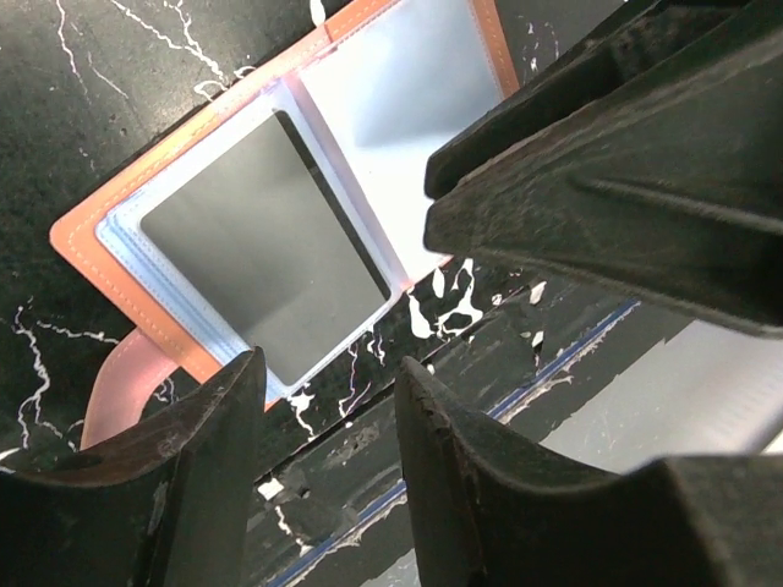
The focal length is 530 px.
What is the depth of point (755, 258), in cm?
11.3
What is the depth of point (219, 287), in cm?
16.7
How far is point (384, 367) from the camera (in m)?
0.238
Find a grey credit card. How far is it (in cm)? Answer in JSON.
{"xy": [251, 231], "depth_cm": 16.4}
